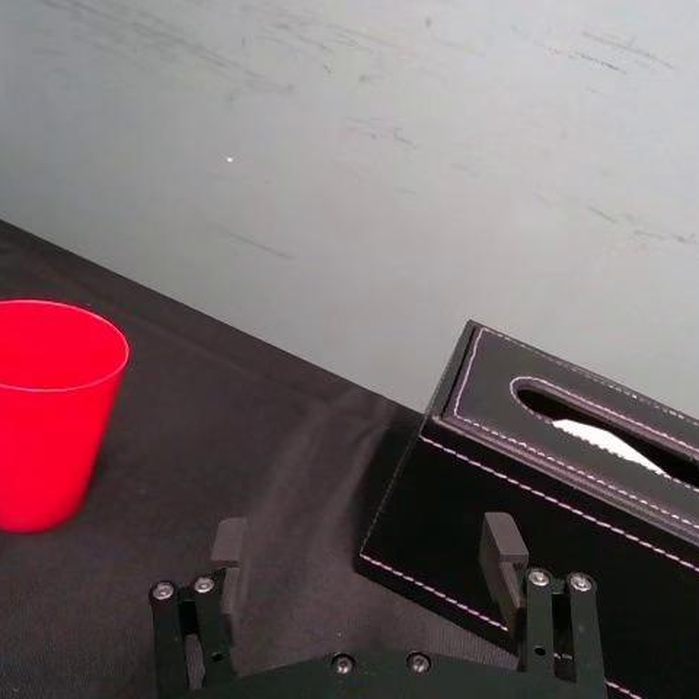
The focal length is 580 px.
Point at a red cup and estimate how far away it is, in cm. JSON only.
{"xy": [35, 408], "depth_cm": 19.5}
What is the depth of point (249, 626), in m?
0.234
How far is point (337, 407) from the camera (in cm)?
38.9
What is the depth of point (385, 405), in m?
0.410
